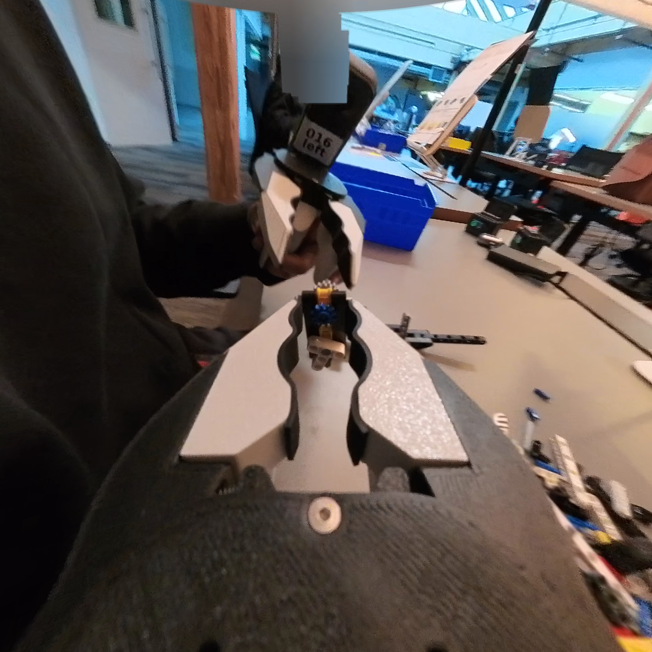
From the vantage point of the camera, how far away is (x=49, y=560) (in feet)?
0.473

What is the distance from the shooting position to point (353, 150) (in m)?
1.476

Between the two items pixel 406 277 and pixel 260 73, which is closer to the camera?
pixel 406 277

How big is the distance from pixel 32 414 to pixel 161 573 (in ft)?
0.537

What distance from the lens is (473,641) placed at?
37 millimetres

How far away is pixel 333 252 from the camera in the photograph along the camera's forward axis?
225 millimetres

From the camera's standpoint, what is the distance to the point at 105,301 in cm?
20.7

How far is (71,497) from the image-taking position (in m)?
0.155

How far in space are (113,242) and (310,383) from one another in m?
0.214

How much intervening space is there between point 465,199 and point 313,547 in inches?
45.78

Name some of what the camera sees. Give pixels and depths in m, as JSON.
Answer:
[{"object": "black beam", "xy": [441, 338], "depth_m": 0.330}, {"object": "small gear assembly", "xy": [321, 314], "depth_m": 0.146}, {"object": "grey table", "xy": [476, 282], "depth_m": 0.523}]

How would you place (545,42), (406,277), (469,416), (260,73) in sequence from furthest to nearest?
(545,42) > (260,73) > (406,277) > (469,416)

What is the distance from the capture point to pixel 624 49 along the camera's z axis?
15.039 feet

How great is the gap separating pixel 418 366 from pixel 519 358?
1.153ft

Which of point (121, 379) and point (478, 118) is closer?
point (121, 379)

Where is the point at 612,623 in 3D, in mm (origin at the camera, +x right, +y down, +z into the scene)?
(166, 172, 158)

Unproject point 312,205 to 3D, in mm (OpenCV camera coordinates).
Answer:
(-12, -111, 252)

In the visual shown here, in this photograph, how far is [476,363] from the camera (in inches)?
13.34
